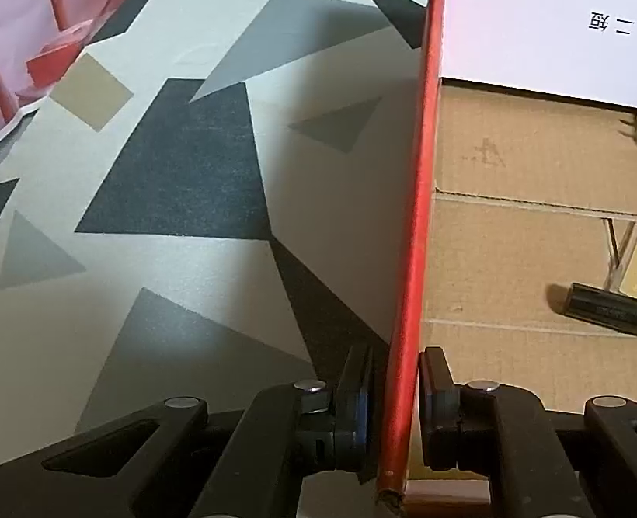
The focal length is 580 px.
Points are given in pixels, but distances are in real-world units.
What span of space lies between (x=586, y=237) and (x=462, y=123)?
10.6cm

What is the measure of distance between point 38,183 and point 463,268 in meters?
0.259

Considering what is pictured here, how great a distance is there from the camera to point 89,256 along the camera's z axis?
0.974ft

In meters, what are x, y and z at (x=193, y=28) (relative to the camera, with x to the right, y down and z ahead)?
(-0.104, -0.181, 0.426)

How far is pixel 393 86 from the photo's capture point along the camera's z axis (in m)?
0.372

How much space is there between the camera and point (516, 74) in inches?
13.37

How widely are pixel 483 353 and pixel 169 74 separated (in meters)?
0.288

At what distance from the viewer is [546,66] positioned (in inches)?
13.00

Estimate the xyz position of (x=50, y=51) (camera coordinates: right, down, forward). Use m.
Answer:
(-0.452, -0.328, 0.833)

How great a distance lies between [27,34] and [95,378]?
759 millimetres

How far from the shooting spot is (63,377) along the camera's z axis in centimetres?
25.6

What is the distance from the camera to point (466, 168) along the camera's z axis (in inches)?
12.46

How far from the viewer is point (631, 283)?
265mm

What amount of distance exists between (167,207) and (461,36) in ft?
0.668

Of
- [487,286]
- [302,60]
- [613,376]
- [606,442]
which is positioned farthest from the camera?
[302,60]

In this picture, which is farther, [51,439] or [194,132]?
[194,132]

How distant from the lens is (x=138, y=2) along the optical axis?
0.459 meters

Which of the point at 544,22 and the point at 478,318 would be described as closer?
the point at 478,318

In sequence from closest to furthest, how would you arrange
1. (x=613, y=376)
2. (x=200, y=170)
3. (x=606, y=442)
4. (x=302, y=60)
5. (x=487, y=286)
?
(x=606, y=442) → (x=613, y=376) → (x=487, y=286) → (x=200, y=170) → (x=302, y=60)

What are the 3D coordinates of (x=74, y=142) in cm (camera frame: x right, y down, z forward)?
(-16.3, -7.4, 35.2)

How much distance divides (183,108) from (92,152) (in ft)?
0.220

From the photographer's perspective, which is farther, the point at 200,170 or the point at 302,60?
the point at 302,60

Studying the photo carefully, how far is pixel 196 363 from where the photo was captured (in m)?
0.260
